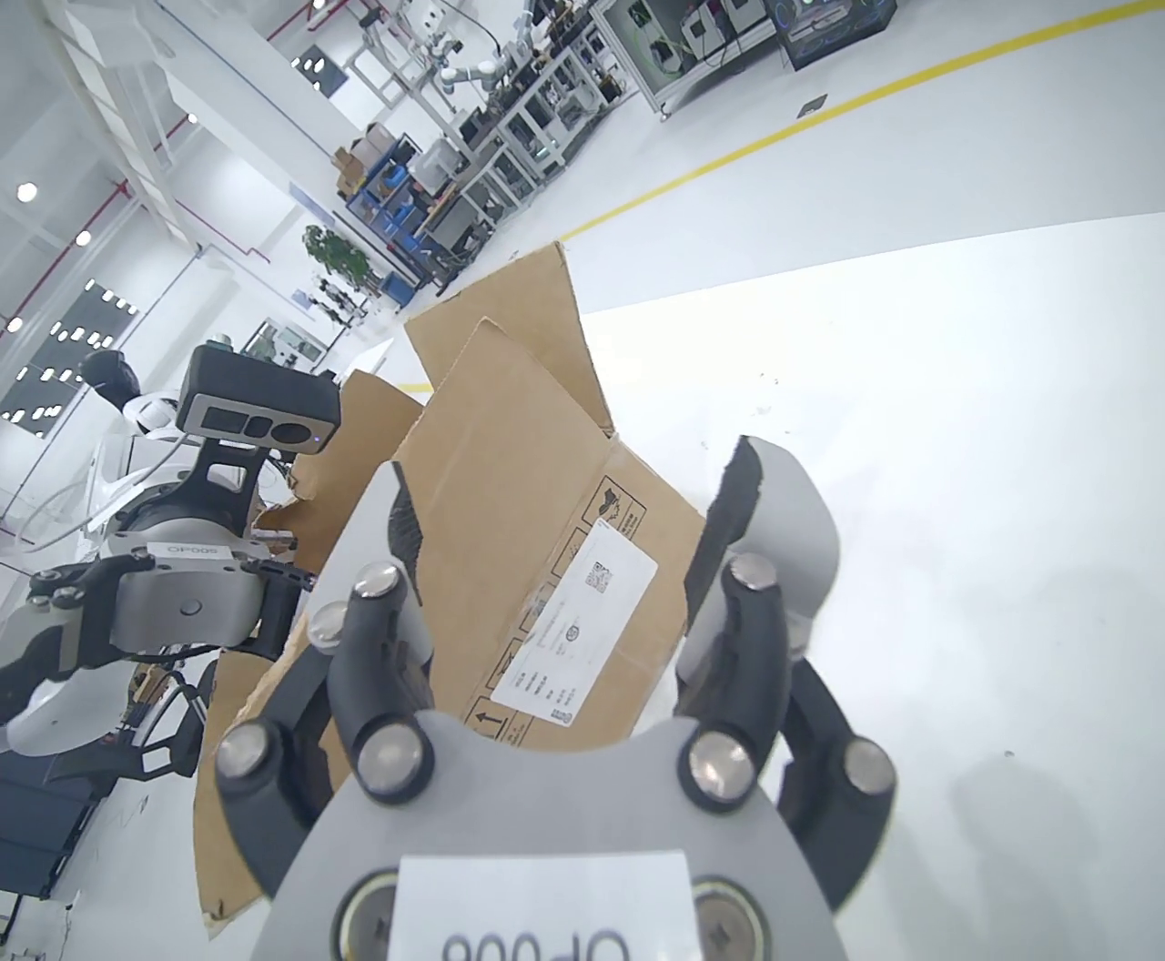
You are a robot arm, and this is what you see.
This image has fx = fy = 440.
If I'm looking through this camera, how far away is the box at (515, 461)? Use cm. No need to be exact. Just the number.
24

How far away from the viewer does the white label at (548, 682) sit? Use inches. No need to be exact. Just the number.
11

